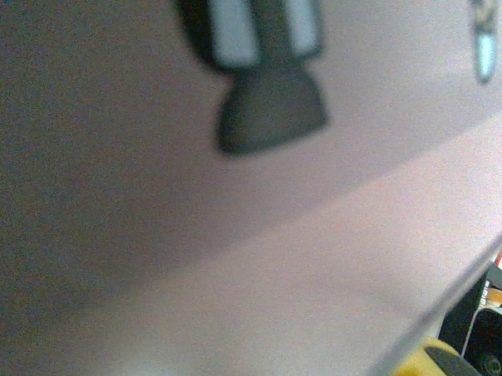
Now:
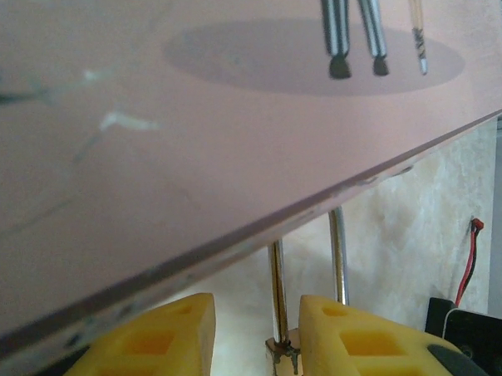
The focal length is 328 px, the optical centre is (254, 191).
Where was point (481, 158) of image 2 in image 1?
out of view
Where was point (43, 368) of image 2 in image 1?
on the gripper
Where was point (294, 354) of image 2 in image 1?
out of view
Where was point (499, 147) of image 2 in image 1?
out of view
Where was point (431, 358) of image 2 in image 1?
on the gripper
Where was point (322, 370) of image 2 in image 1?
on the gripper
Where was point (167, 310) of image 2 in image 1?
on the gripper
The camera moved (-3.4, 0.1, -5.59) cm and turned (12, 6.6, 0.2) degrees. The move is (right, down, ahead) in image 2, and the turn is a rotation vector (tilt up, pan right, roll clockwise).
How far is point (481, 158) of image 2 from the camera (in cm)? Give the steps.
In image 1: out of view, so can't triangulate
Depth by eye ≈ 48.5 cm
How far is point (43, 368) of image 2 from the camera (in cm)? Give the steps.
In image 1: it moves with the camera, so can't triangulate
Depth by eye ≈ 5.6 cm
